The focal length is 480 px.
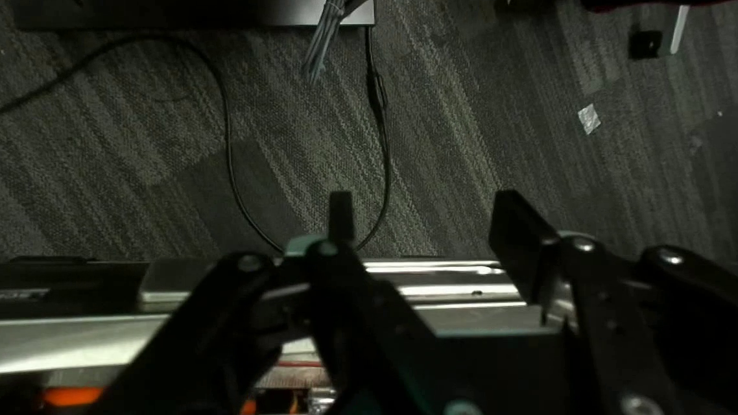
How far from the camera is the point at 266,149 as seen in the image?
3.228 ft

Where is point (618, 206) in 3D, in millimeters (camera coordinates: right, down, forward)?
(651, -2, 1263)

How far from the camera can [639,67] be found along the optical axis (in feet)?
4.029

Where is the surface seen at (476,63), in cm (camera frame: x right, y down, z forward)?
(24.7, -33.1, 110.1)

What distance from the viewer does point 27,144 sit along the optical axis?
0.862 meters

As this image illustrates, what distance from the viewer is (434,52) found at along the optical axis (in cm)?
107.0

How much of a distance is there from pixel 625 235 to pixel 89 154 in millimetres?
1285

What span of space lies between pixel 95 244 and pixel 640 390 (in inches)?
40.17

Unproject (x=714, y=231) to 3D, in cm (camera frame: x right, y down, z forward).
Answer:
(96.6, 6.7, 136.6)

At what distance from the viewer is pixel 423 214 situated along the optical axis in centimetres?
110.8

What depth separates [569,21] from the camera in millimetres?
1155

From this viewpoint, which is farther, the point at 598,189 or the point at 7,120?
the point at 598,189

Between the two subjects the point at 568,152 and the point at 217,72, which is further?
the point at 568,152

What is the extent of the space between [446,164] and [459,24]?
31.2cm

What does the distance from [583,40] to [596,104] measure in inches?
6.21

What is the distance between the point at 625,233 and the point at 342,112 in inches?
32.51

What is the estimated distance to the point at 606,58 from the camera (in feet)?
3.928

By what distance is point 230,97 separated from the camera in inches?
37.49

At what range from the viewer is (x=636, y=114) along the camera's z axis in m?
1.243

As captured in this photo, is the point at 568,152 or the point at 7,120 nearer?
the point at 7,120

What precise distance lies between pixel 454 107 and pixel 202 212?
60.2 centimetres
